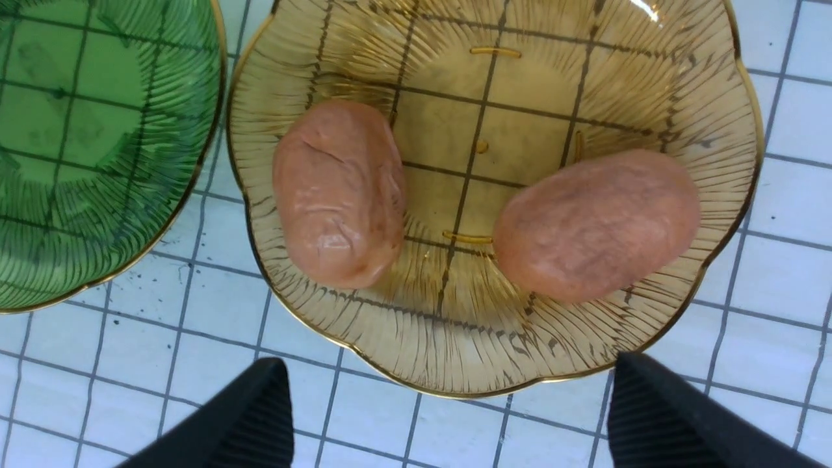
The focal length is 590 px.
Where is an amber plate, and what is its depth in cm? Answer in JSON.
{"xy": [521, 86], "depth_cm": 32.1}
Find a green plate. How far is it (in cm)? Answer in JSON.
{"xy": [114, 62], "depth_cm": 34.4}
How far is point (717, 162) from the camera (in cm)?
28.4
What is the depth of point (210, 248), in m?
0.345
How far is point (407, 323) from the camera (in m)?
0.324
